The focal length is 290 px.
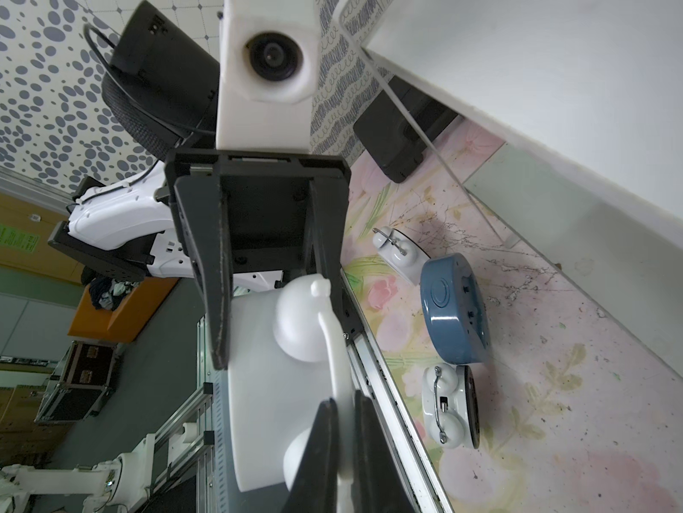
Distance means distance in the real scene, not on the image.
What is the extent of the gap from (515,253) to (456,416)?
0.22 metres

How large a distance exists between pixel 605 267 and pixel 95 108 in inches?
29.45

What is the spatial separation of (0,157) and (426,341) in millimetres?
803

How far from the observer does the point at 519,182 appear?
25.7 centimetres

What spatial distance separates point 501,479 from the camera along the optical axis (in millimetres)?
329

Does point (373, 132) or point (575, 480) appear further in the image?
point (373, 132)

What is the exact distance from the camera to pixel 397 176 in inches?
21.81

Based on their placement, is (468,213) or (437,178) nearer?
(468,213)

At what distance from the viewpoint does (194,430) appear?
2.514 feet

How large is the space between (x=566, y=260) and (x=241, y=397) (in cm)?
23.7

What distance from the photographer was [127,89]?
18.0 centimetres

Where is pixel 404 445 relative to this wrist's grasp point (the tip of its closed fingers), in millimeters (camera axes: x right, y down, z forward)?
(89, 201, 316)

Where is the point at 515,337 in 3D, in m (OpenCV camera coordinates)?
(0.219, 0.095, 0.363)

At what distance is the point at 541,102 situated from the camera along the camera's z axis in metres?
0.09

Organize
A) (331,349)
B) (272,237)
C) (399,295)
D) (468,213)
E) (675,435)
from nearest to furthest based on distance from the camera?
(331,349), (272,237), (675,435), (468,213), (399,295)

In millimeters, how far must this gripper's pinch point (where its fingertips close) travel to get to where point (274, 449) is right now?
33

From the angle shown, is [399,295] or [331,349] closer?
[331,349]

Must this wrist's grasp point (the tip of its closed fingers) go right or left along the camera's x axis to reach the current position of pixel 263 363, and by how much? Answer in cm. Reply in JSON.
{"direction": "left", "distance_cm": 3.1}

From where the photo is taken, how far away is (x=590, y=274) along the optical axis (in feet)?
0.67

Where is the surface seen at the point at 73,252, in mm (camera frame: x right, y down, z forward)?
(-335, -5, 358)

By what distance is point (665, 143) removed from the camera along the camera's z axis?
6.6 centimetres

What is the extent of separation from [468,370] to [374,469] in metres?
0.32

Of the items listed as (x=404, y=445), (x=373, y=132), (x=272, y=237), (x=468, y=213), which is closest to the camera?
(x=272, y=237)

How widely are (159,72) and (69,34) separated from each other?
0.47 m

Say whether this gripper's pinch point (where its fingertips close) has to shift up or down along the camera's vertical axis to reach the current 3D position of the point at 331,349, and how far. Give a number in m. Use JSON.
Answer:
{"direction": "up", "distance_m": 0.020}

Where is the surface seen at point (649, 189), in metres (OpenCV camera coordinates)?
(0.071, -0.014, 0.065)

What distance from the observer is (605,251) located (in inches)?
7.94
